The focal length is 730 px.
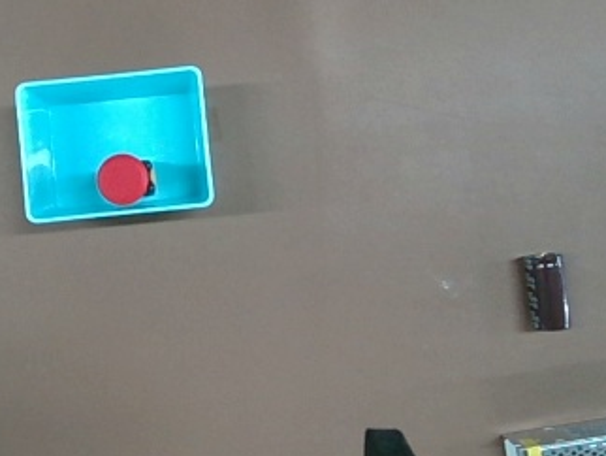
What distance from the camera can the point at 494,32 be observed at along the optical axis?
645mm

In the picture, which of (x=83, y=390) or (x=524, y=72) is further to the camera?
(x=524, y=72)

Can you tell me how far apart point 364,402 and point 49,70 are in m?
0.389

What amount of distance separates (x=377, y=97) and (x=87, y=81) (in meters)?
0.246

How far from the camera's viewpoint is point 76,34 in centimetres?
59.9

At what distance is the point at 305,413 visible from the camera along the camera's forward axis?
63.5 cm

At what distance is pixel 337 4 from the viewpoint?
24.70 inches

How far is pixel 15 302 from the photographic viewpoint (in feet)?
1.969

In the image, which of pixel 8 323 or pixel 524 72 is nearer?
pixel 8 323

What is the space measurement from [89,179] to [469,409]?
37.6cm

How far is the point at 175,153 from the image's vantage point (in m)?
0.615

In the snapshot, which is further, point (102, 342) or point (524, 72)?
point (524, 72)

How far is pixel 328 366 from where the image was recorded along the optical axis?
25.05 inches

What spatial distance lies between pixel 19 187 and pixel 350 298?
298 mm

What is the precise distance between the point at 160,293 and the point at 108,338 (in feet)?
0.193

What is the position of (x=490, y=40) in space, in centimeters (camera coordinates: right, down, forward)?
(16.0, -16.2, 64.5)

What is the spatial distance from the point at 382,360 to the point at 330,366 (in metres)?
0.045

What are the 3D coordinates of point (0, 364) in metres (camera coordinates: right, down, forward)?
(-0.256, 0.117, 0.600)

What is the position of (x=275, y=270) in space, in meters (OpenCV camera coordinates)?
(-0.025, 0.035, 0.628)

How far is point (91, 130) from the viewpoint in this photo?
1.982 feet

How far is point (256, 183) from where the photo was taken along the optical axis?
0.624m
